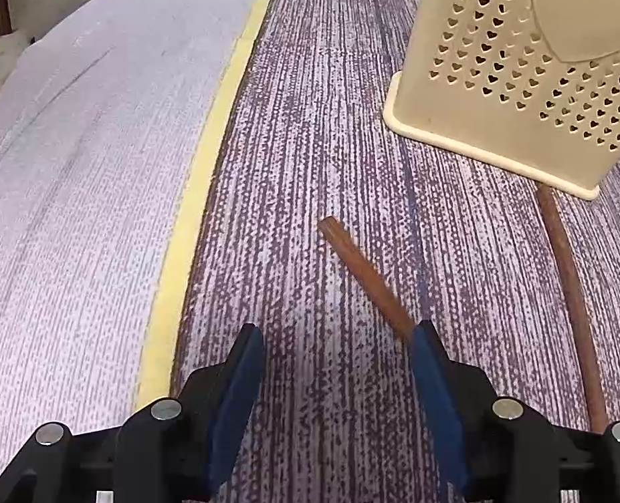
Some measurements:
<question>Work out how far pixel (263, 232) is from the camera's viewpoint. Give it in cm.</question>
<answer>The z-distance from the camera to pixel (263, 232) is 15.5 centimetres.</answer>
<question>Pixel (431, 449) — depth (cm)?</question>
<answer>Pixel (431, 449) is at a depth of 11.5 centimetres.</answer>
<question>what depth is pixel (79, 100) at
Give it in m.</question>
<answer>The z-distance from the camera to pixel (79, 100) is 0.187 metres.</answer>
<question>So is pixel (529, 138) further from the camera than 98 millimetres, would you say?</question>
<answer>Yep</answer>
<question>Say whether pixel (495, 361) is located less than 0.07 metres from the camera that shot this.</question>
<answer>Nope</answer>
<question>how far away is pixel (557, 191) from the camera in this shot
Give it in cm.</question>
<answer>The camera sees pixel (557, 191) at a depth of 18.8 centimetres.</answer>
